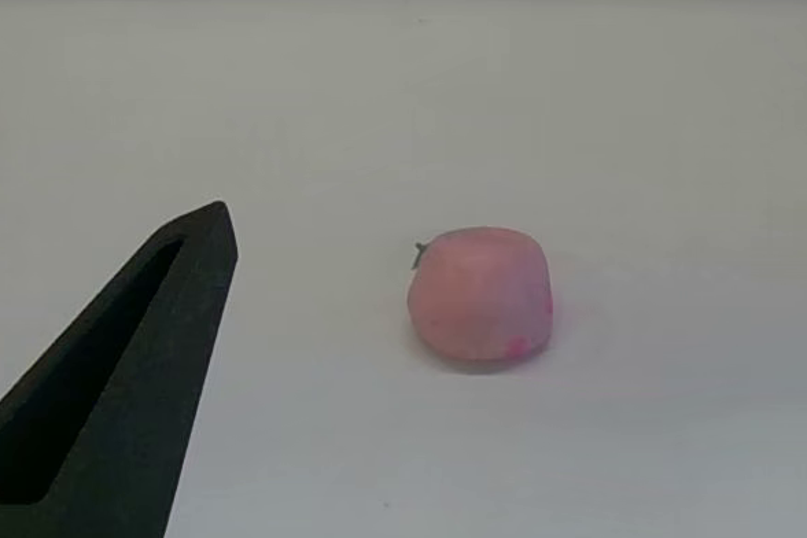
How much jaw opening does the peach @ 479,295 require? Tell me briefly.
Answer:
roughly 6.5 centimeters
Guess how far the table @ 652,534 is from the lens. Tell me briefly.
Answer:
Approximately 33.3 centimeters.
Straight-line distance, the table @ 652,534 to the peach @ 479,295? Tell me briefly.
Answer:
Somewhere around 12.0 centimeters.
